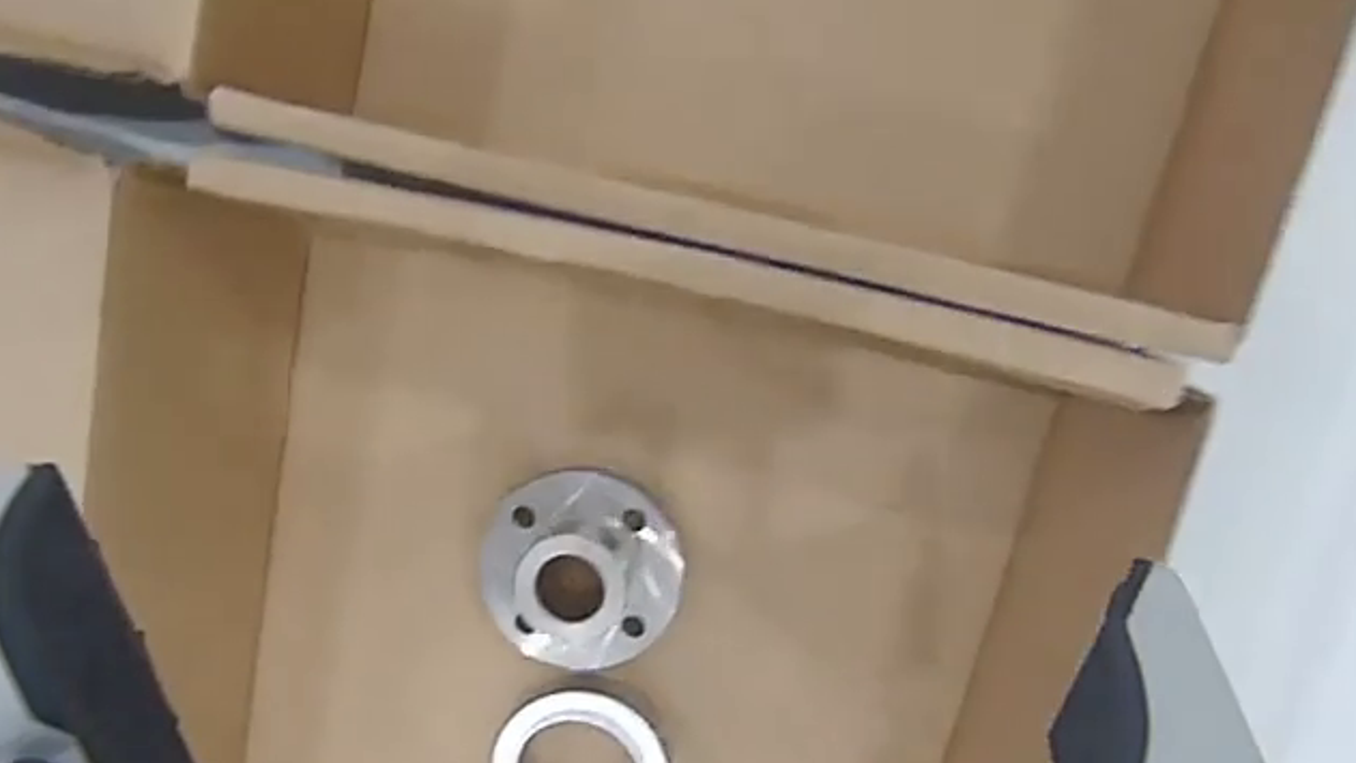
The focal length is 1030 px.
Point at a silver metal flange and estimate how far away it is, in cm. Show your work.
Position in the image: (579, 555)
Edges: (480, 569), (684, 569)
Size in pixels = 684 - 480 = 204 px
Real size ≈ 5.6 cm
Depth = focal length * real size / size in pixels = 1030 * 5.6 / 204 = 28.3 cm
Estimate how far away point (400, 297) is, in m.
0.277
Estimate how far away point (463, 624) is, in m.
0.297
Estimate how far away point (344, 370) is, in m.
0.284
